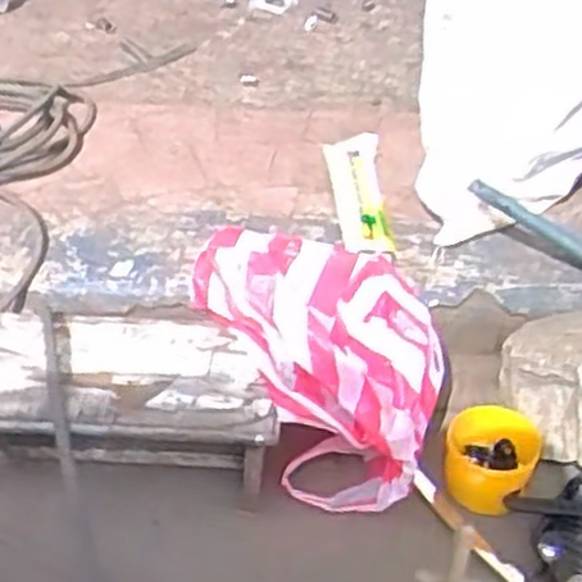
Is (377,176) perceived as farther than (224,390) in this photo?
Yes

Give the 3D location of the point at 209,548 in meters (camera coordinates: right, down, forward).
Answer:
(-0.103, 0.326, 1.192)

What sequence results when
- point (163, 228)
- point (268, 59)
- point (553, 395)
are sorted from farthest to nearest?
point (268, 59)
point (163, 228)
point (553, 395)

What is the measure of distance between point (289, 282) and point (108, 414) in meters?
0.29

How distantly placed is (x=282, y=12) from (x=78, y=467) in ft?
4.01

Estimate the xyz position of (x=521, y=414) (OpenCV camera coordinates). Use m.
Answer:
(0.305, 0.164, 1.256)

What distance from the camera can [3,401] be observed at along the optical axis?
1150 millimetres

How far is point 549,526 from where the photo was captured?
116.7 centimetres

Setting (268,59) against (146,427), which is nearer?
(146,427)

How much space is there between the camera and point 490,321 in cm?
136.7

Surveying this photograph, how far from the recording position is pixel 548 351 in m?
1.24

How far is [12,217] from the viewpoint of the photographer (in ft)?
4.74

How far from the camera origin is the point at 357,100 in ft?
5.97

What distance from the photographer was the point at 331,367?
1177 mm

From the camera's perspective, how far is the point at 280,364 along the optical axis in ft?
3.95

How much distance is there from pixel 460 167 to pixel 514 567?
589 millimetres

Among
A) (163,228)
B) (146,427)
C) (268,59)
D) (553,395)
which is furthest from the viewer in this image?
(268,59)

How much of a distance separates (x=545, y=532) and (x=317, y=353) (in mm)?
351

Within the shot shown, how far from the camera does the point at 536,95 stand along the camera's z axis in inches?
53.81

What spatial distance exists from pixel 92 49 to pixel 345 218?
0.74m

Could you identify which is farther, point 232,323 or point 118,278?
point 118,278

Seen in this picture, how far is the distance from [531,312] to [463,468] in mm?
267

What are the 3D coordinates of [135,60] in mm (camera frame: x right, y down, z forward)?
(-312, -461, 1866)
